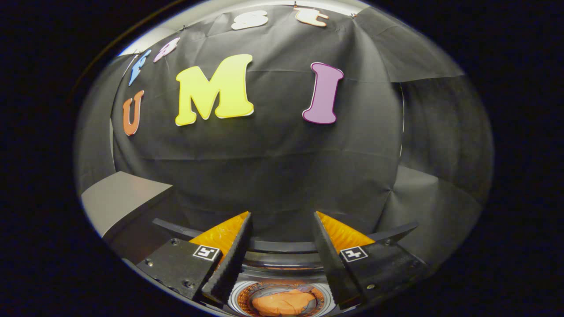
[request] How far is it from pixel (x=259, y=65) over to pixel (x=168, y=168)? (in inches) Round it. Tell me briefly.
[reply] Roughly 26 in.
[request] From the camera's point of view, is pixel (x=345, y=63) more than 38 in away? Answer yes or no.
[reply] no
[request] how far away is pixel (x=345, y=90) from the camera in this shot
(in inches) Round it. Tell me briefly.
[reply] Pixel (x=345, y=90) sits about 18 in away.
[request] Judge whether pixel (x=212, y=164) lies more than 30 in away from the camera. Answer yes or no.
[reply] no
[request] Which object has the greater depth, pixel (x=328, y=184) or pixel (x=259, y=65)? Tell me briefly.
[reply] Pixel (x=328, y=184) is deeper.
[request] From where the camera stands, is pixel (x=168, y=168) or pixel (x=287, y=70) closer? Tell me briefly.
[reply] Pixel (x=287, y=70), it seems.
